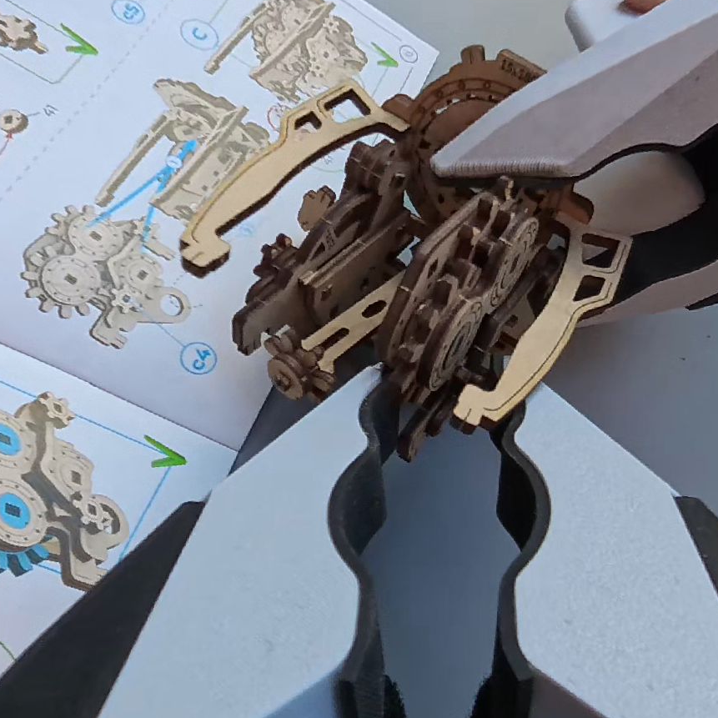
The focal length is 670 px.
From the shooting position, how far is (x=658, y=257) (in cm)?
16.9

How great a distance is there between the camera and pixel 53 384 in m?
0.16

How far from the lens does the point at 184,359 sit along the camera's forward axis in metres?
0.17

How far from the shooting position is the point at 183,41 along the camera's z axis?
0.670 feet

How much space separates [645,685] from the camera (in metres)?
0.06

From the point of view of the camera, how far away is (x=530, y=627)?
7.1cm

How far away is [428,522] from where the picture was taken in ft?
0.57

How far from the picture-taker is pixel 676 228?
17.4 cm

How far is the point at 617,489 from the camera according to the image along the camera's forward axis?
0.296ft
